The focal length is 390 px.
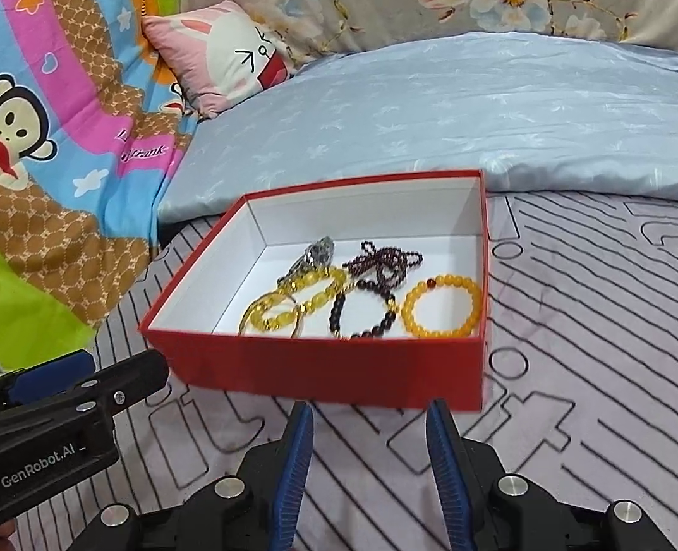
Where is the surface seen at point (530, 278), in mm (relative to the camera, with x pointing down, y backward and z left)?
(0, -275, -146)

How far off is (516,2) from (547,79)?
1.448 feet

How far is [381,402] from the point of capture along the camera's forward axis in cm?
22.2

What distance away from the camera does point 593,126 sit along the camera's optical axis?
0.405 meters

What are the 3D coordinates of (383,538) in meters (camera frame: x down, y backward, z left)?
(0.133, -0.165, -0.021)

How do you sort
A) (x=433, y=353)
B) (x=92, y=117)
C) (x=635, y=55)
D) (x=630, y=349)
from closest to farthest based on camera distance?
(x=433, y=353), (x=630, y=349), (x=92, y=117), (x=635, y=55)

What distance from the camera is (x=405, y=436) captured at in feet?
0.680

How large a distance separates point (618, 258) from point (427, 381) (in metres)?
0.209

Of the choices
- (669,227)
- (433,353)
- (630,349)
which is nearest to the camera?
(433,353)

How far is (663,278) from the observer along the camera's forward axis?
0.232m

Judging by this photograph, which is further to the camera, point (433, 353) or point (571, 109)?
point (571, 109)

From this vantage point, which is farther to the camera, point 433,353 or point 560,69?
point 560,69

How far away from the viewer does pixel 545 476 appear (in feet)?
0.537

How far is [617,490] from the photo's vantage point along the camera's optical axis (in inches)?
5.54

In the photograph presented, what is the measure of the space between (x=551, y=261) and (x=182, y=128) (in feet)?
2.482

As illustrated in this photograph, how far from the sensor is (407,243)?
0.347 m

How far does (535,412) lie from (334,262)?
215mm

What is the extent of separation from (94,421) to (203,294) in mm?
227

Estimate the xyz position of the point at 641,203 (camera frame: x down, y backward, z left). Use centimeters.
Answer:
(-8.4, -31.1, -30.7)

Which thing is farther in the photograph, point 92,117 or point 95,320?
point 92,117

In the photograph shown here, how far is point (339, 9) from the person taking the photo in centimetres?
93.3

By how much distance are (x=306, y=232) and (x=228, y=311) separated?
10.8 centimetres

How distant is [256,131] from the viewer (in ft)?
2.114
